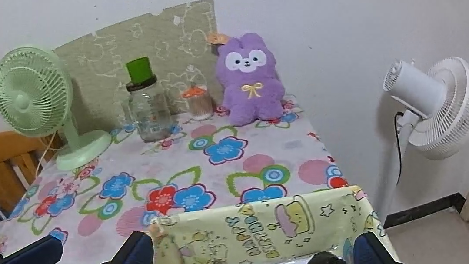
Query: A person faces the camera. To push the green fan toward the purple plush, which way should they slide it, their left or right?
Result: Left.
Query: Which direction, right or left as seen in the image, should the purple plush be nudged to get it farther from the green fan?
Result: Right.
